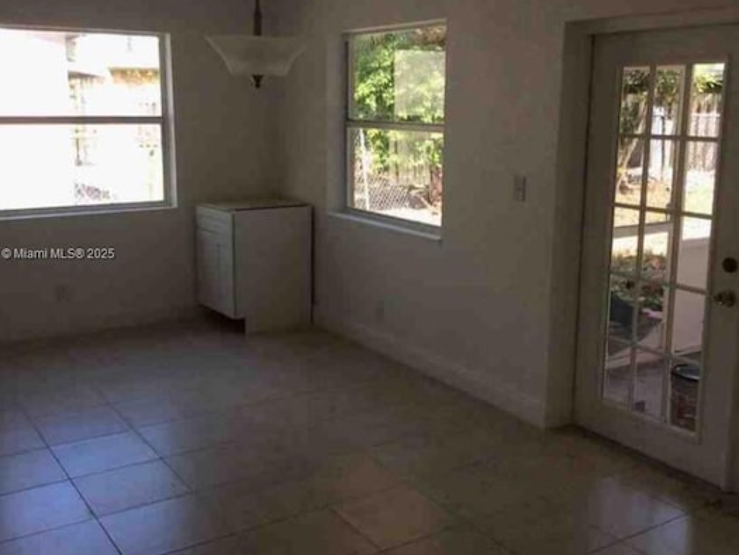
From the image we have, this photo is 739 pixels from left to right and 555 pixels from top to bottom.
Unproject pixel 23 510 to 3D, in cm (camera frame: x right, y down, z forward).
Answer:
(-130, 87, 317)

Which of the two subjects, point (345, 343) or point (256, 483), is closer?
point (256, 483)

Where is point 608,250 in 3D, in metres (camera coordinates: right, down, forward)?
(1.08, -0.12, 3.74)

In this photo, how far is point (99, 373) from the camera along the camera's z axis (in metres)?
4.80

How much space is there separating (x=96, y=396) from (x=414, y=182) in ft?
7.02

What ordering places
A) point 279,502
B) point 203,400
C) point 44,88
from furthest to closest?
point 44,88, point 203,400, point 279,502

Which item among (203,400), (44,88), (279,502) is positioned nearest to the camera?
(279,502)

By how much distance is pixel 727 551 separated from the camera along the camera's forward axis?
2.91 meters

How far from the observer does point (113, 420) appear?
13.4 ft

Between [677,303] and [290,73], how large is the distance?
3.31m

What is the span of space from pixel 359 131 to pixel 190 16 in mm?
1401

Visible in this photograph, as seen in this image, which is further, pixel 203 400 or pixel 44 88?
pixel 44 88

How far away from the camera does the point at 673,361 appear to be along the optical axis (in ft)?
11.5

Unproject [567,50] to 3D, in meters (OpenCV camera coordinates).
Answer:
(0.88, -1.01, 3.64)

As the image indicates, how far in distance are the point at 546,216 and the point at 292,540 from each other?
183 centimetres

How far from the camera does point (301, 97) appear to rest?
567 centimetres

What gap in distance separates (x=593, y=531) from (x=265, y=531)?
3.92ft

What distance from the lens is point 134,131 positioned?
18.5ft

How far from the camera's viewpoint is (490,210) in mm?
4162

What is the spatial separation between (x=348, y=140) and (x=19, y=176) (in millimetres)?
2103

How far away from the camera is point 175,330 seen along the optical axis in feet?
18.7

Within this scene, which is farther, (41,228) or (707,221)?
(41,228)

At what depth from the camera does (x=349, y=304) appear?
548cm
